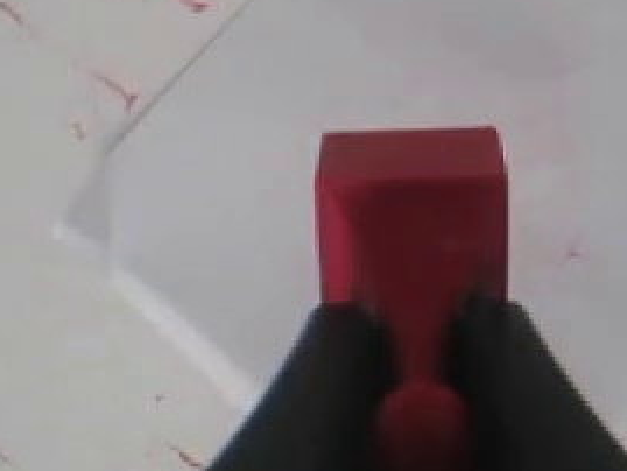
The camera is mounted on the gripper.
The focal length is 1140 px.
Looking at this photo, what's the depth of the spot at (185, 367) in cm? Answer: Roughly 23.2 cm
depth check: the spot at (325, 315) beyond the spot at (73, 24)? Answer: No
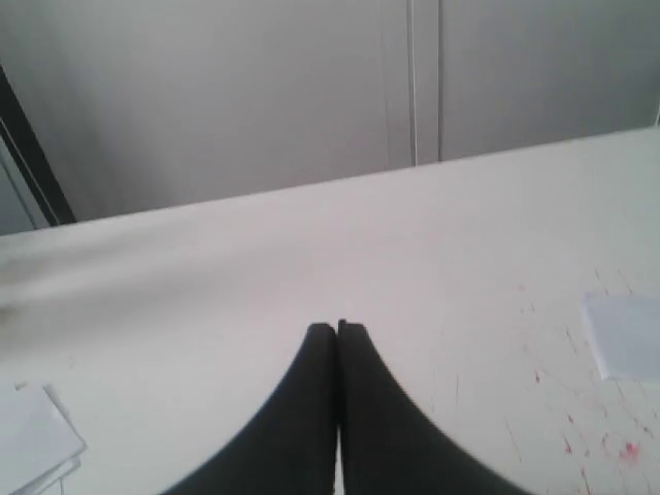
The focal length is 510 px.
Looking at this photo, what's the depth of the spot at (358, 357) in cm? Answer: Roughly 9.7 cm
depth check: the spot at (473, 439) beyond the spot at (244, 192)? Answer: No
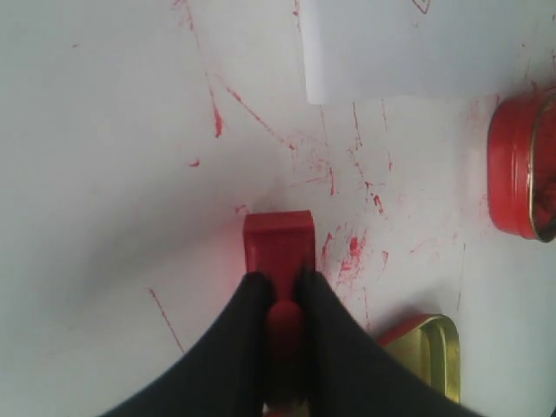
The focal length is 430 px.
Looking at this photo, what's the depth of the spot at (294, 232) in cm? Answer: Roughly 11.5 cm
depth check: the spot at (546, 100) beyond the spot at (370, 182)? Answer: Yes
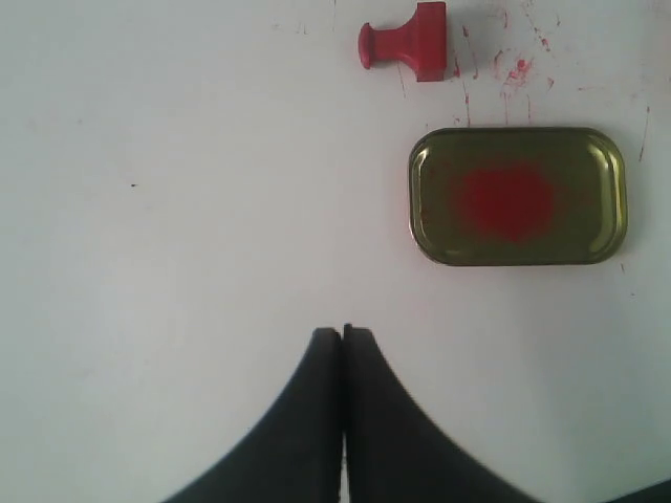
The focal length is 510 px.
Looking at this photo, what's the depth of the spot at (376, 172) in cm? Answer: Roughly 32.2 cm
